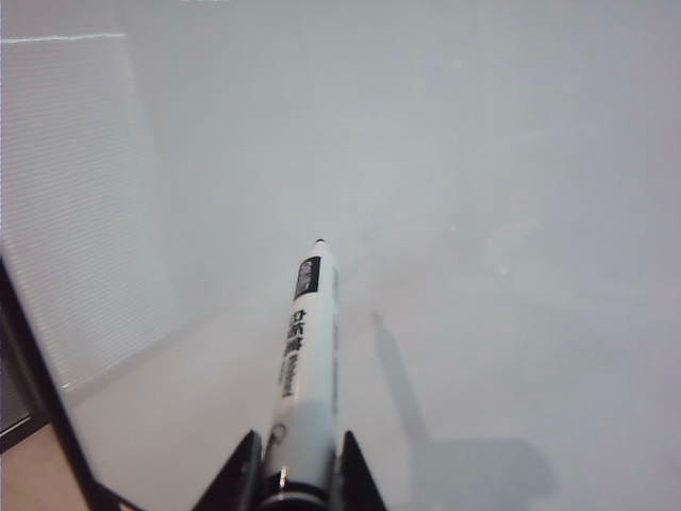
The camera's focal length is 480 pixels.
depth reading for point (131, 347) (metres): 0.545
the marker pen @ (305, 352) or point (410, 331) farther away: point (410, 331)
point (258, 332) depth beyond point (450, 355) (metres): 0.104
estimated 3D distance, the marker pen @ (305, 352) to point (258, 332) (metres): 0.296
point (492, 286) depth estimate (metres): 0.272
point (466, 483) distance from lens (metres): 0.336
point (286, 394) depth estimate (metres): 0.108
